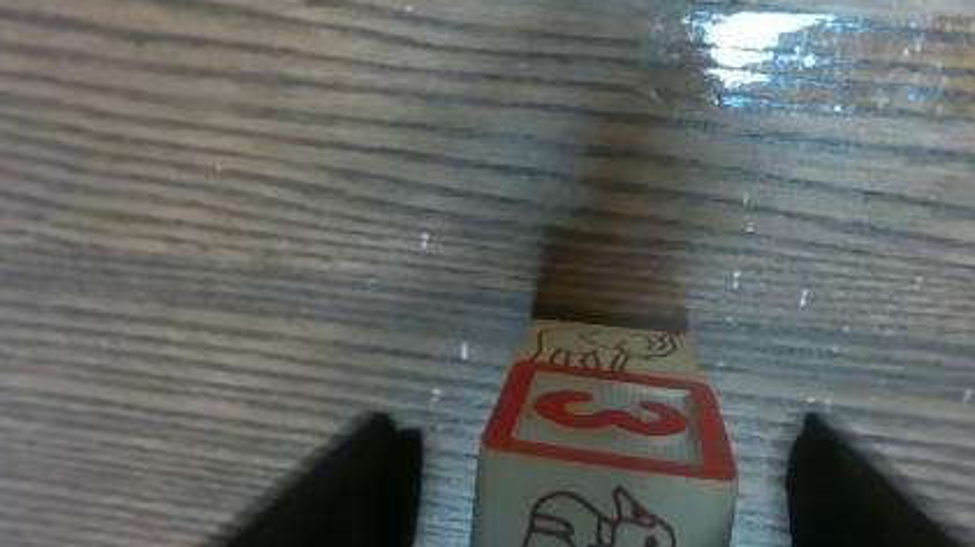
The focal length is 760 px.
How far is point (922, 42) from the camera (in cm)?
13.3
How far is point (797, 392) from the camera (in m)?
0.142
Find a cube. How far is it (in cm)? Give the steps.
Pixel: (607, 478)
Edge pixels: (478, 482), (734, 502)
Size in the image = sqrt((734 - 478)^2 + (502 - 482)^2) = 257 px
Physical size ≈ 2.9 cm
Distance = focal length * physical size / size in the image = 760 * 2.9 / 257 = 8.6 cm
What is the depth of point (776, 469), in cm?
14.4
